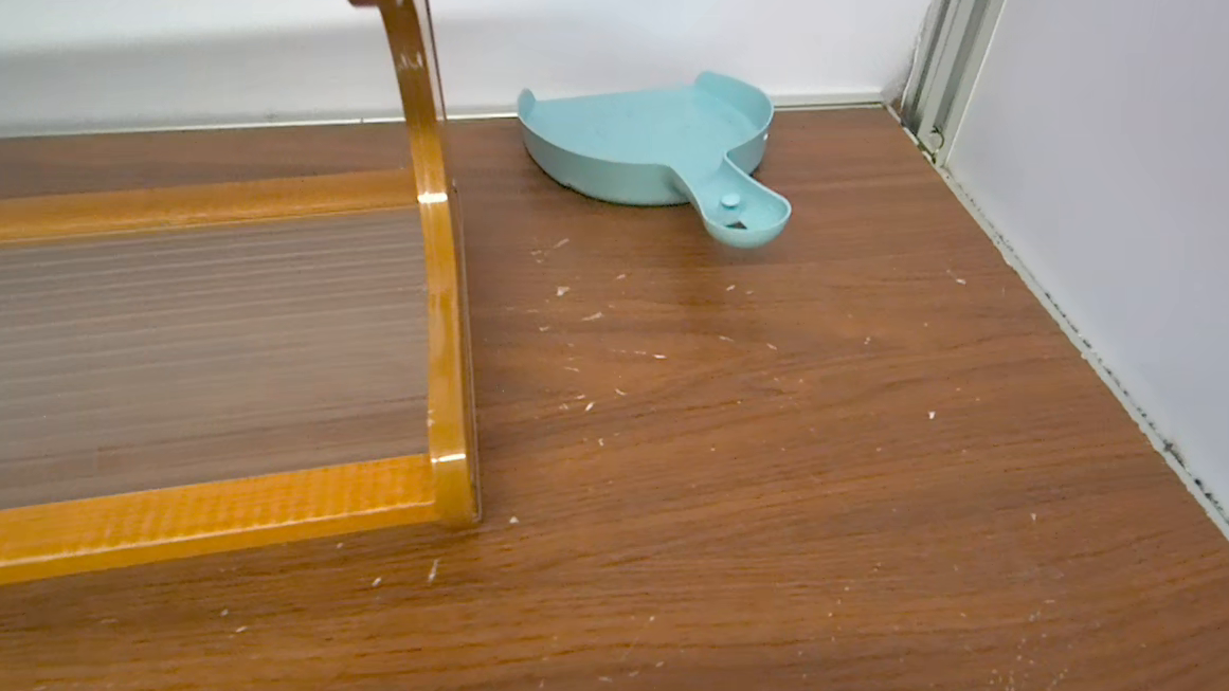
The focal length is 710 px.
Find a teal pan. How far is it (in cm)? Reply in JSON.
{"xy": [665, 128], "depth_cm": 41.1}
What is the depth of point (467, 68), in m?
0.436
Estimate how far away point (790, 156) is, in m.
0.427
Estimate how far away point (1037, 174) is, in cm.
41.8
